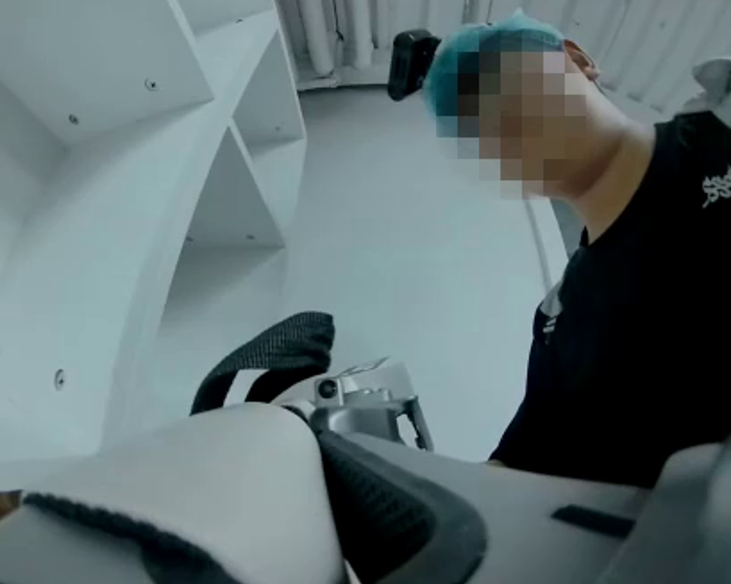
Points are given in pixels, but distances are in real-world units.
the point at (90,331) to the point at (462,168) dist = 47 inches
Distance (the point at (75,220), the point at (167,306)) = 12 inches
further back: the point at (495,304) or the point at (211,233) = the point at (495,304)
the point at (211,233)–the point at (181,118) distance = 10 inches
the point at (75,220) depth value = 6 inches
